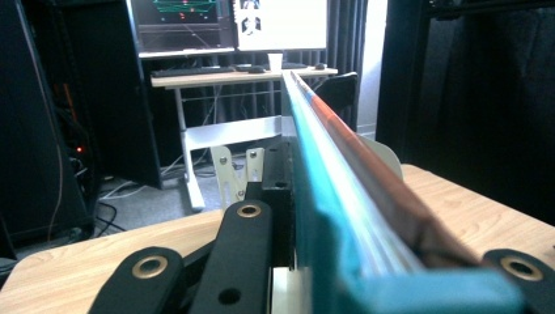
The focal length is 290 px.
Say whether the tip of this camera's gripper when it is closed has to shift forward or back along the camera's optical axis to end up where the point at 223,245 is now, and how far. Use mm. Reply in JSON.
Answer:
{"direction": "back", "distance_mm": 47}

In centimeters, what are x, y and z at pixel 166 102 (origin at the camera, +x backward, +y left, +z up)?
(-183.1, 71.5, 35.5)

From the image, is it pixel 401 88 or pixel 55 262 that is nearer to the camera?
pixel 55 262

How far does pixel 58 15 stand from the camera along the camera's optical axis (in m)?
1.512

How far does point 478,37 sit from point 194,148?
1625 mm

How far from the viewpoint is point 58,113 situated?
151.9 cm

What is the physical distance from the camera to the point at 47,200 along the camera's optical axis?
1.247 m

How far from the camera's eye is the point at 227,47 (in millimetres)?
1769

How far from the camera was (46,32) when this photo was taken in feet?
4.970

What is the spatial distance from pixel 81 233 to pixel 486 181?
6.449 ft

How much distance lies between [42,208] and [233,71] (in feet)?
3.822

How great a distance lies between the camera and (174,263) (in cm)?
6.5

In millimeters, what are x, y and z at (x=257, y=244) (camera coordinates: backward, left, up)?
(-68, 5, -21)

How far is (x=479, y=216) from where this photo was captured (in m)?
0.505

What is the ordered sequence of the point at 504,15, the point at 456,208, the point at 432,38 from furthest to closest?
the point at 432,38
the point at 504,15
the point at 456,208

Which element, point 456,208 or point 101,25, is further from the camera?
point 101,25

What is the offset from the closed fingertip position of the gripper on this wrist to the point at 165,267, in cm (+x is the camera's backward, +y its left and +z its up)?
(4.9, 3.5, -1.8)

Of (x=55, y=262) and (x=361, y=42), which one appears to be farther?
(x=361, y=42)

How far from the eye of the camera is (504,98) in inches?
47.25

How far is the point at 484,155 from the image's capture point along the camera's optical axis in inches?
51.48

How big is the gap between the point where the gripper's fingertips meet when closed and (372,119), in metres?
2.821

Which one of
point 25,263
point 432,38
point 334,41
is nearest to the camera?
point 25,263

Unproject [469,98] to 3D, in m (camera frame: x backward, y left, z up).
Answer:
(-1.345, -0.913, 0.281)

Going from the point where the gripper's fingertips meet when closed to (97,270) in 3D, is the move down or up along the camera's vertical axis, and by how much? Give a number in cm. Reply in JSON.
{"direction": "down", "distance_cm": 15.2}

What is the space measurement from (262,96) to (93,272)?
6.352ft

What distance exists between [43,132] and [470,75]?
1888mm

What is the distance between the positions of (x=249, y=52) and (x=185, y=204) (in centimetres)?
103.1
